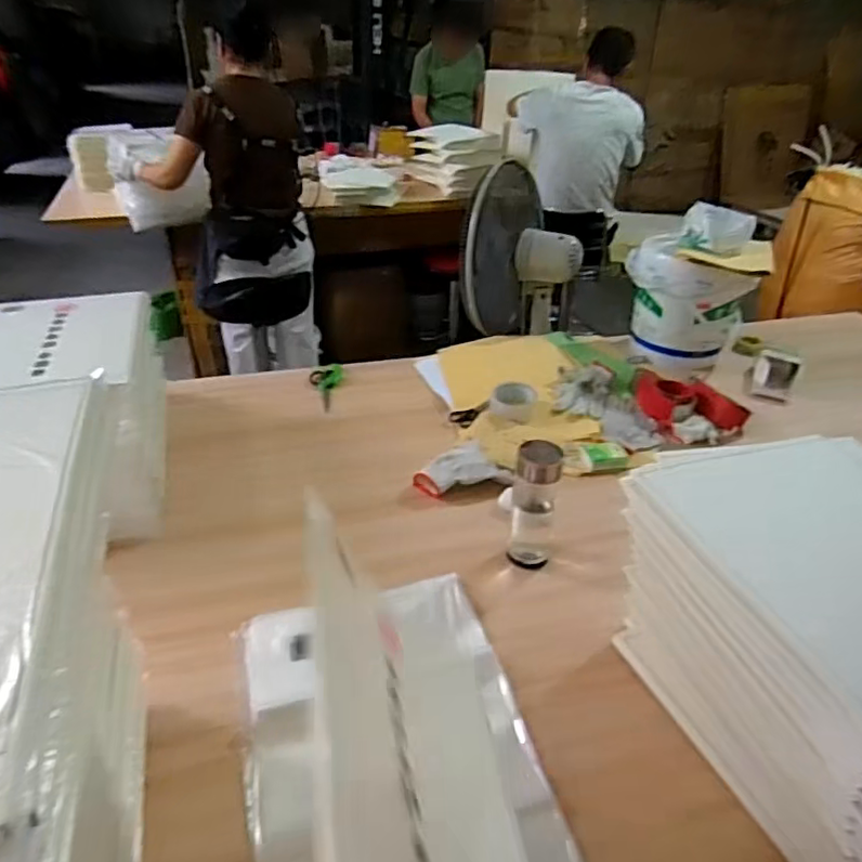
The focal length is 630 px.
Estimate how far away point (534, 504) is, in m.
0.841
